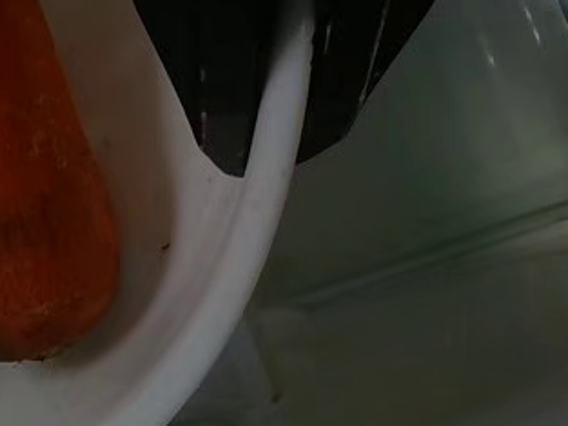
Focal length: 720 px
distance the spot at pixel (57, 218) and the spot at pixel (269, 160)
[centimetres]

5 centimetres.

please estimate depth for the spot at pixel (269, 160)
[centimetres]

8 centimetres.

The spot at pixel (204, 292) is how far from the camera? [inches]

3 inches.

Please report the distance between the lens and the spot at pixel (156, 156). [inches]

5 inches.

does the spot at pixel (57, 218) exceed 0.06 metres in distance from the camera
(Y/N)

Y.

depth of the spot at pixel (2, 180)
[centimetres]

11 centimetres.

